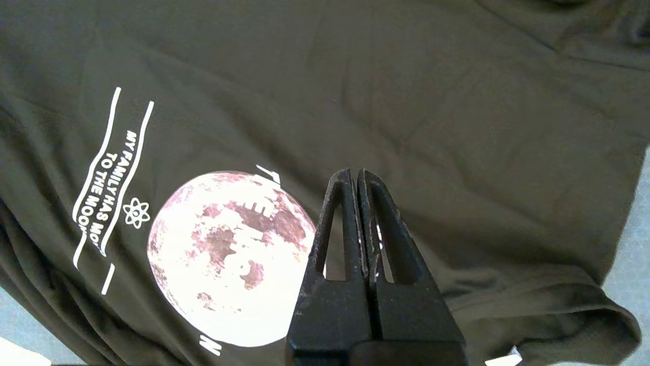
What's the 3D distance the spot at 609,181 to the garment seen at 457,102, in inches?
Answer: 4.4
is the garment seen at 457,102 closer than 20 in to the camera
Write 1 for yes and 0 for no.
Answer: 1
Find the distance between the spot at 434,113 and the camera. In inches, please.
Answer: 8.6
